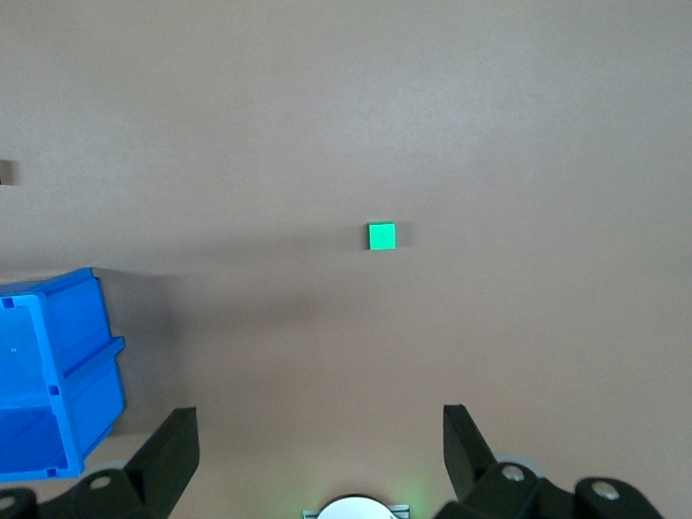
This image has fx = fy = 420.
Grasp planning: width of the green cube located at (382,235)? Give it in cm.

Close to 3.9 centimetres.

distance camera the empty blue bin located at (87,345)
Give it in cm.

Depth: 58.9 centimetres.

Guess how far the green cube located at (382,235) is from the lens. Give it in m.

It's roughly 0.587 metres from the lens.

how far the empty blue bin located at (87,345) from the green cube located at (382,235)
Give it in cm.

44.6 centimetres

